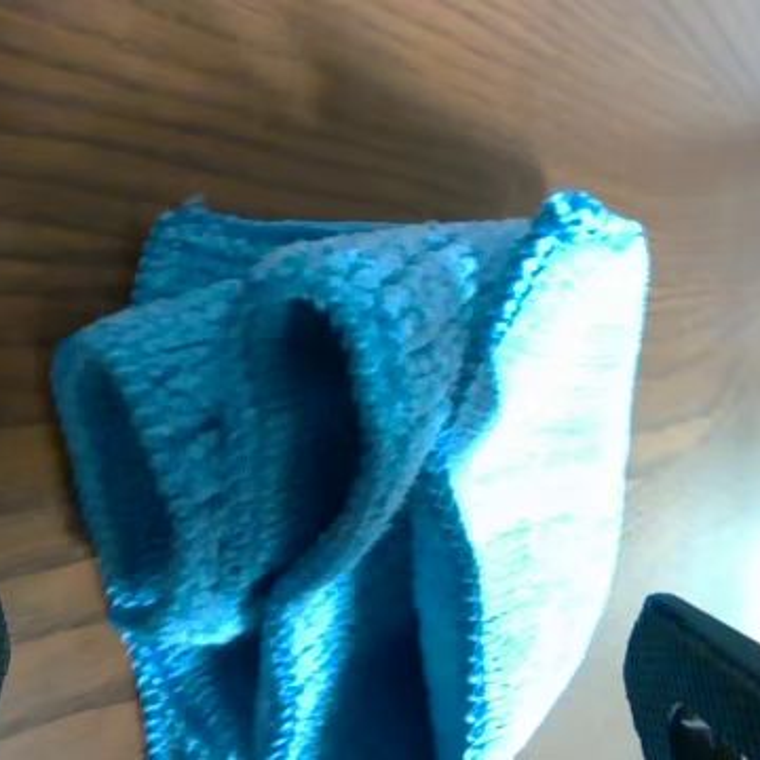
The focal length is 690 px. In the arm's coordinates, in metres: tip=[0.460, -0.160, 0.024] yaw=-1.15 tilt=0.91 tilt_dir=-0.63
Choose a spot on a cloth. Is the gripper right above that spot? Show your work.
Cloth: at (410, 621)
Going straight down, the gripper lands at: (303, 623)
Offset right in the picture ≈ 0.023 m
Offset up in the picture ≈ -0.006 m
Picture right, in the arm's axes = (cos(yaw), sin(yaw)) = (cos(-1.15), sin(-1.15)) = (0.408, -0.913)
Picture up, in the arm's axes = (-sin(yaw), cos(yaw)) = (0.913, 0.408)
Move = offset right * picture right + offset up * picture up = 0.023 * (0.408, -0.913) + (-0.006) * (0.913, 0.408) = (0.004, -0.023) m
New position = tip + move = (0.460, -0.160) + (0.004, -0.023) = (0.464, -0.183) m
Length of the move = sqrt(0.004^2 + (-0.023)^2) = 0.023 m
Lined up (within 0.02 m)? 0.023 >= 0.02, so no
